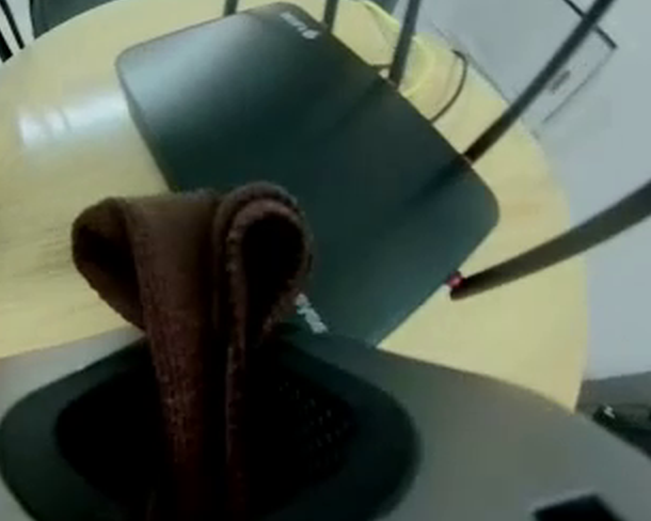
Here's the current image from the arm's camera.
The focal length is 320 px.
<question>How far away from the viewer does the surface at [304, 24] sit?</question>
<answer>22.0 cm</answer>
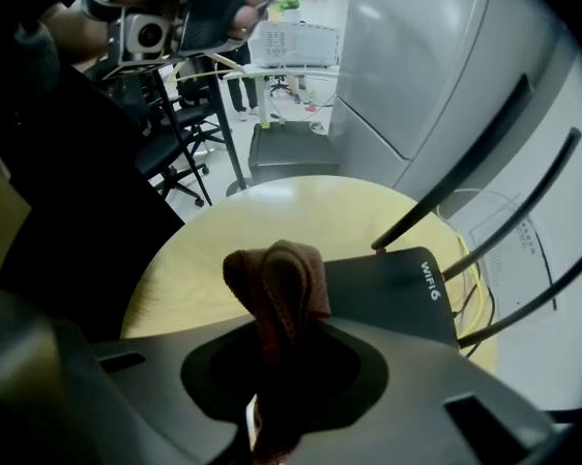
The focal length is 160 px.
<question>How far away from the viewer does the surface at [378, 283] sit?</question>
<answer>13.1 cm</answer>
